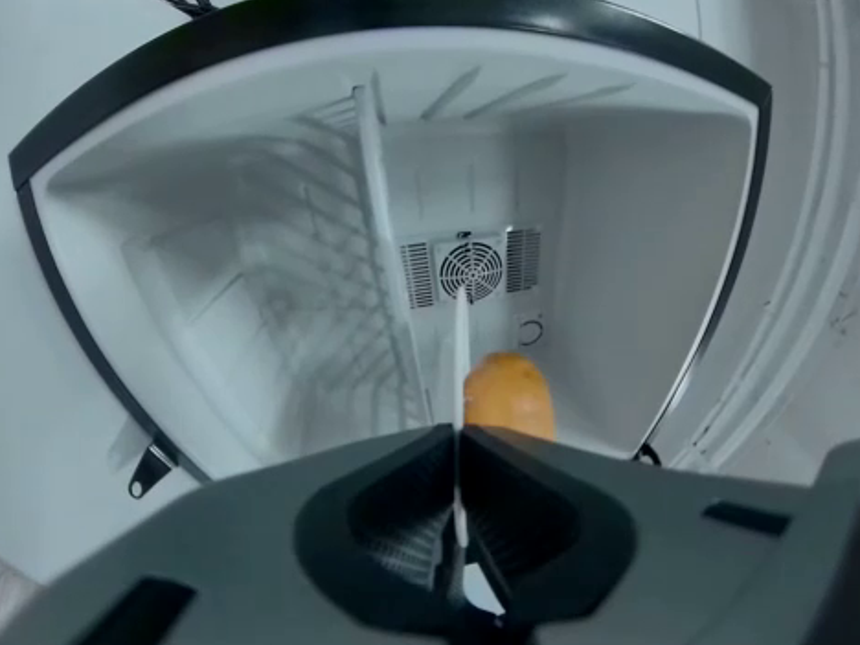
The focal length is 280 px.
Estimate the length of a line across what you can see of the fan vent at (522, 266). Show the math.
Physical size ≈ 8.3 cm
Edge pixels: (522, 230), (522, 291)
Size in pixels = 291 − 230 = 61 px
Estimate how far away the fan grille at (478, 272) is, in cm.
34.9
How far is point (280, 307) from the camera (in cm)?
29.9
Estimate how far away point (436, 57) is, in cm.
8.1
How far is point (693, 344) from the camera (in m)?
0.19
